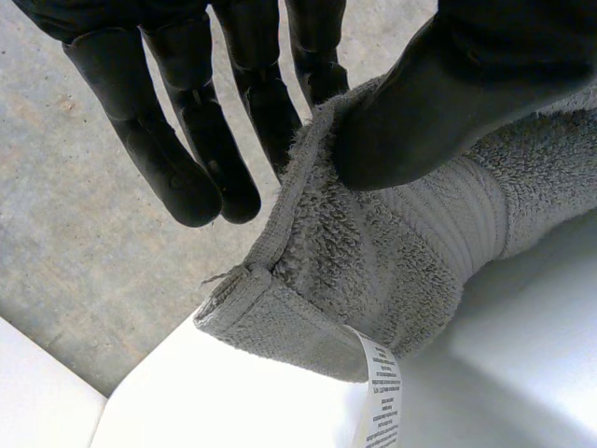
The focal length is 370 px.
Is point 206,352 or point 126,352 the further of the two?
point 126,352

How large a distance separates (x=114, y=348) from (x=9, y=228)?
0.269 m

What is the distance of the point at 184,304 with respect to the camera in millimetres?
695

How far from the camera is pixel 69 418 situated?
1.809 ft

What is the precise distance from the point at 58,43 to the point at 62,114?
0.113m

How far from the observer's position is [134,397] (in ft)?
1.883

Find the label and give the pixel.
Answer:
(381, 392)

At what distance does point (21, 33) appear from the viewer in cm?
57.8

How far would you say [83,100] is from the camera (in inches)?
24.08

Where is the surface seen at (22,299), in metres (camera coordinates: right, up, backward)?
(-0.466, -0.122, -0.612)

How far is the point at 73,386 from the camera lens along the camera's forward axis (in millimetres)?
610

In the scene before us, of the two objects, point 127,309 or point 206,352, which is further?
point 127,309

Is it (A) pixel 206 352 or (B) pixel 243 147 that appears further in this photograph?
(B) pixel 243 147

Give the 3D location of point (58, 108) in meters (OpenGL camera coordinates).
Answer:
(-0.400, 0.197, -0.602)

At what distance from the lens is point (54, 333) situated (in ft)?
2.070

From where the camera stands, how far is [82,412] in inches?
22.87

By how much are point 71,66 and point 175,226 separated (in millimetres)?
314

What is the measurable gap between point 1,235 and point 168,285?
0.276 m
